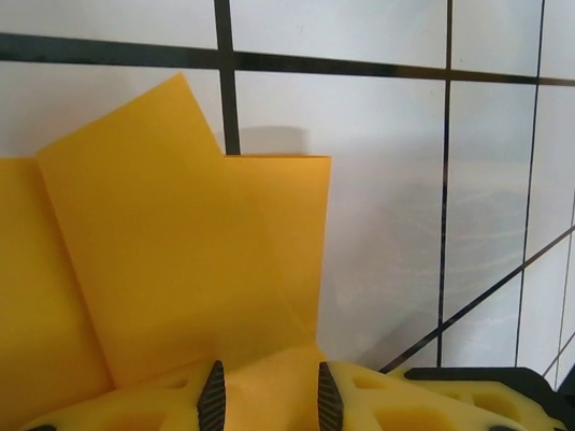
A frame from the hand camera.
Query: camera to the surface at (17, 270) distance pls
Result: 64mm
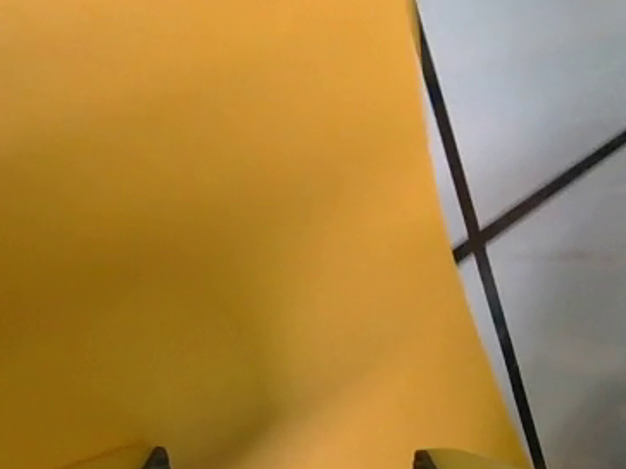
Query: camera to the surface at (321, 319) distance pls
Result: 116mm
